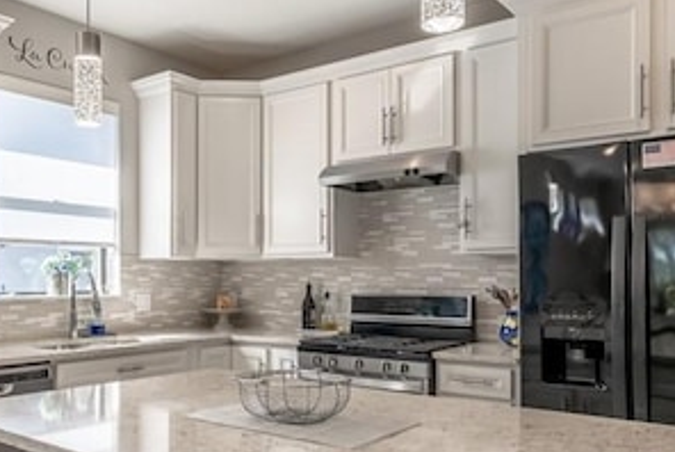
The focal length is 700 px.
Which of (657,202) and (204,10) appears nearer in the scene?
(657,202)

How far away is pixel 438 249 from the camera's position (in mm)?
4133

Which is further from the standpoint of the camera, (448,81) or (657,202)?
(448,81)

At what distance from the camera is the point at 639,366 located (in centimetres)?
272

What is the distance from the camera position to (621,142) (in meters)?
2.87

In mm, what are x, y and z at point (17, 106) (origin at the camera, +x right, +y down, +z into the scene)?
(-1751, -656, 3633)

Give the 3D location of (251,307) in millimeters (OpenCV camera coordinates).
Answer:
(-612, 569, 4806)

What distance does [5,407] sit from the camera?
1.71 meters

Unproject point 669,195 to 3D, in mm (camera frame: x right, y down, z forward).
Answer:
(1154, -97, 2739)

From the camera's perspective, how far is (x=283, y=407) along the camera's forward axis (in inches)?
63.4

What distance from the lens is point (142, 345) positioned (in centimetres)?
349

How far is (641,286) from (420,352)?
1.04 m

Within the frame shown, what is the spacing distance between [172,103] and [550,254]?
7.89 feet

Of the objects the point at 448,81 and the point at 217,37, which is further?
the point at 217,37

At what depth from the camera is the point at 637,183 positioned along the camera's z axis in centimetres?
280

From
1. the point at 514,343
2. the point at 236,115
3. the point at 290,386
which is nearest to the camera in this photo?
the point at 290,386

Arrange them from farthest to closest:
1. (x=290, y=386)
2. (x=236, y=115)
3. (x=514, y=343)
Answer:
1. (x=236, y=115)
2. (x=514, y=343)
3. (x=290, y=386)

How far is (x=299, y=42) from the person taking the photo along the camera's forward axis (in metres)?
4.64

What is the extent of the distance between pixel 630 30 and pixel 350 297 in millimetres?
2100

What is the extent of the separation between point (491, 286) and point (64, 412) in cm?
274

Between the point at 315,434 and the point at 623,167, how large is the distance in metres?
1.87

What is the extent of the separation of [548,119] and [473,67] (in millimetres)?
667

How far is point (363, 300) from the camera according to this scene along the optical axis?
431 cm
